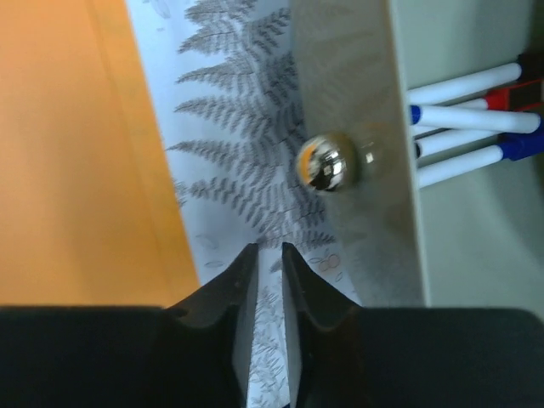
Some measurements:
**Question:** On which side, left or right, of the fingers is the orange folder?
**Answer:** Left

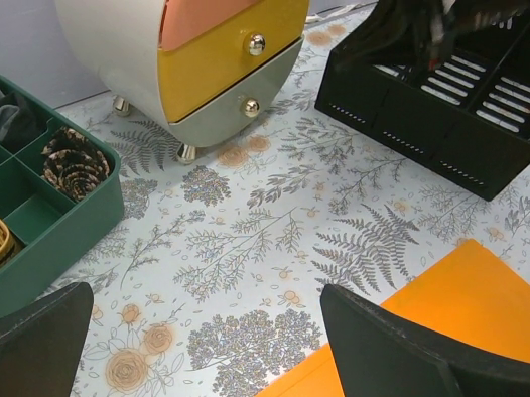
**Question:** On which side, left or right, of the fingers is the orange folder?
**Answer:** Right

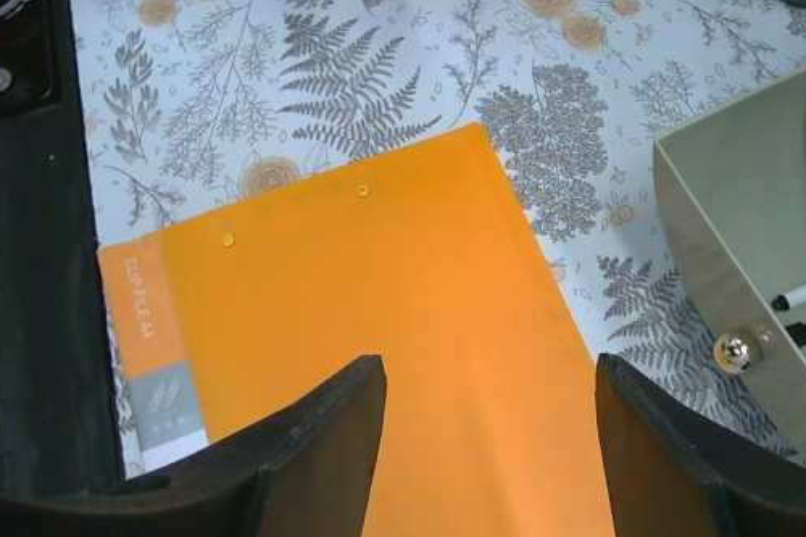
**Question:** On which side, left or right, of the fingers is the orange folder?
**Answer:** Left

